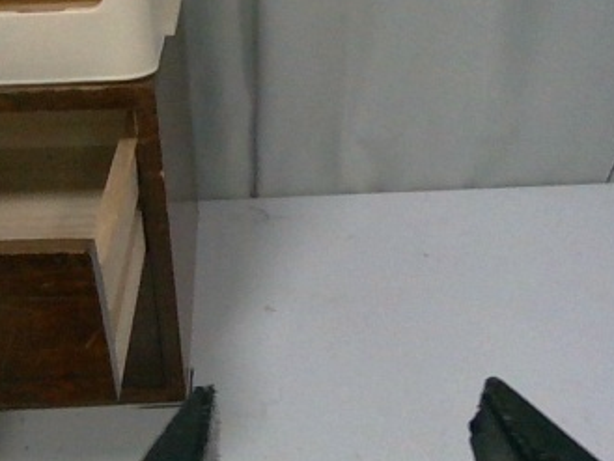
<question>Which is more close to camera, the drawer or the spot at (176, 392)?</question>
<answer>the drawer</answer>
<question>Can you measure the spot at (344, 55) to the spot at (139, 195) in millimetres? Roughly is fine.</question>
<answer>~301mm</answer>
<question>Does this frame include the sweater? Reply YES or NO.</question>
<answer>NO</answer>
